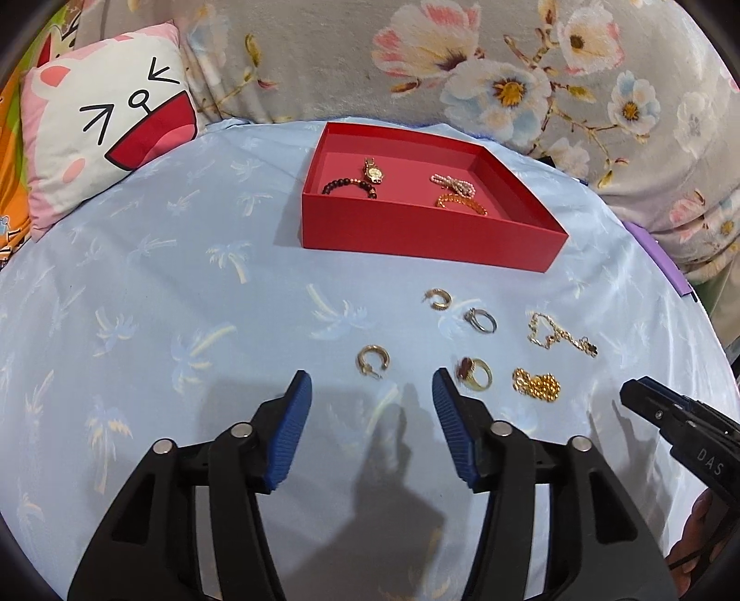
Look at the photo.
### More than 30 inches between the camera and the surface at (397, 77)? Answer yes or no.
no

### Farther one, the gold watch near (373, 172) or the red box near (429, 234)?
the gold watch

### What's the distance to the surface at (535, 166) from the camera position?
17 inches

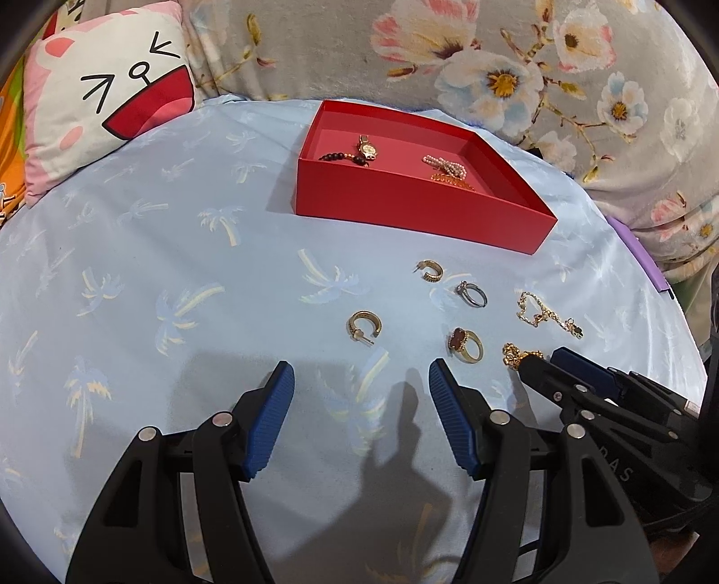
### More than 9.8 inches between the camera and the surface at (233, 104)? Answer yes or no.
yes

### Farther one, the surface at (295, 130) or the surface at (359, 410)?
the surface at (295, 130)

### What's the distance to the surface at (370, 71) from the camera position?
16 inches

